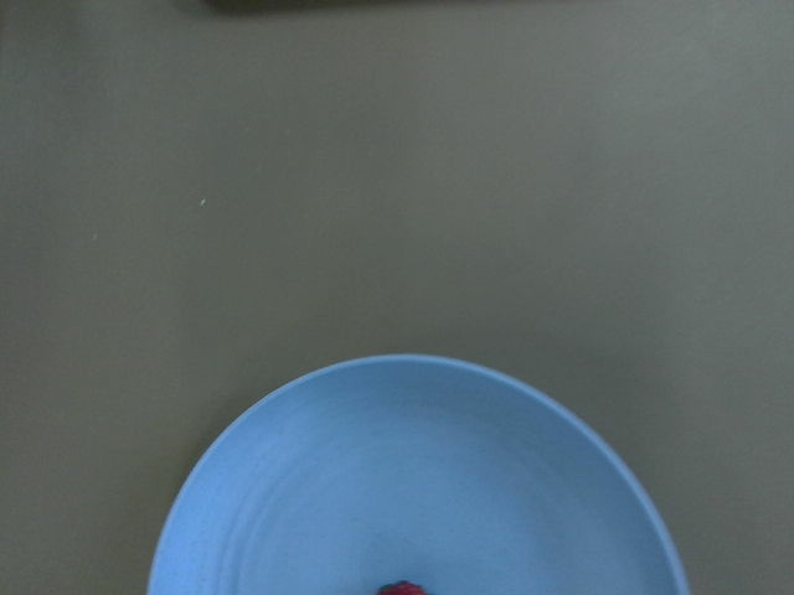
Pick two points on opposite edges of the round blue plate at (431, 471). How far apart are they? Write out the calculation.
Actual size ≈ 20.2 cm
Edge pixels: (190, 475), (632, 475)
Size in pixels = 632 − 190 = 442 px
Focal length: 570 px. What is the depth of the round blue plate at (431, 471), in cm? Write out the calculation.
Distance from the camera = focal length × actual size / size in pixels = 570 × 20.2 / 442 = 26.0 cm
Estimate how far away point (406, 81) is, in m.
0.310
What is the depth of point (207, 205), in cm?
32.3
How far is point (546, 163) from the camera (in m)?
0.289
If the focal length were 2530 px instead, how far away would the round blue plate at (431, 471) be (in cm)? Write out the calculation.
Distance from the camera = focal length × actual size / size in pixels = 2530 × 20.2 / 442 = 115.6 cm
